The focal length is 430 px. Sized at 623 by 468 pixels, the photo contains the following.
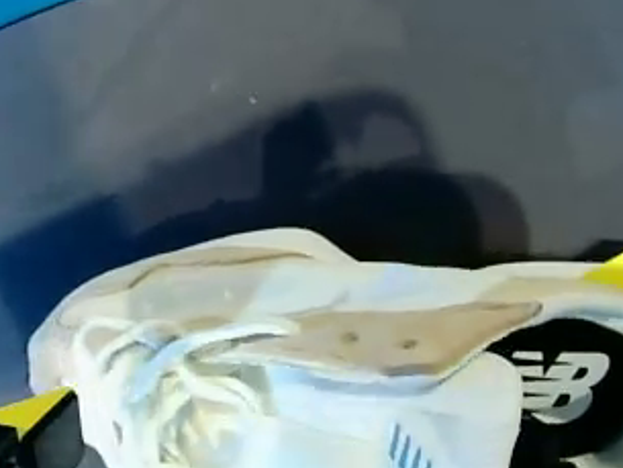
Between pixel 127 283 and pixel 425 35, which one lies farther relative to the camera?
pixel 425 35

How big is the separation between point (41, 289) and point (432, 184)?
23.0cm

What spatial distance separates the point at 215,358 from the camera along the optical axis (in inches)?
3.80

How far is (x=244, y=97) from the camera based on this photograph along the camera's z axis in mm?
206

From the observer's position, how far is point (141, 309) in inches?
5.83

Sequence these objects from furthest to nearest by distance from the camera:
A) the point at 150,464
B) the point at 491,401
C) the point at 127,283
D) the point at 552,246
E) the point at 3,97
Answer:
the point at 3,97, the point at 552,246, the point at 127,283, the point at 150,464, the point at 491,401

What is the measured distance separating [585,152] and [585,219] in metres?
0.032

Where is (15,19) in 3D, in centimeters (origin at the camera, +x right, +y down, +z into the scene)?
(-21.2, -16.3, 23.5)

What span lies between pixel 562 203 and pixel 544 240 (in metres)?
0.020

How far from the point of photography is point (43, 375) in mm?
144

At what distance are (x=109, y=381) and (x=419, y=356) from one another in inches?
3.51

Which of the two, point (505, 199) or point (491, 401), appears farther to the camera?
point (505, 199)

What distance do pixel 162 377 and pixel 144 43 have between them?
0.194m

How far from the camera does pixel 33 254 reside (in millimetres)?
229

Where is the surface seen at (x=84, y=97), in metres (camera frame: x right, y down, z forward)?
(-0.133, -0.083, 0.223)

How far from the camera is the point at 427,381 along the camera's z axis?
0.255ft

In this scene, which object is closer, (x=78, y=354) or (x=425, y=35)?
(x=78, y=354)

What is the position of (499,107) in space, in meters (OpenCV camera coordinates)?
(0.090, -0.058, 0.184)

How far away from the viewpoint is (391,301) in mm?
111

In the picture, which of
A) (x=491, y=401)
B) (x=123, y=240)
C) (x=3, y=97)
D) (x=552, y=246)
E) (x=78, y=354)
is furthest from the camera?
(x=3, y=97)

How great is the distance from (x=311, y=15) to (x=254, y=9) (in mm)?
31

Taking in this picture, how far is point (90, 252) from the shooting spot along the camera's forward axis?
221mm

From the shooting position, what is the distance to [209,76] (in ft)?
0.687
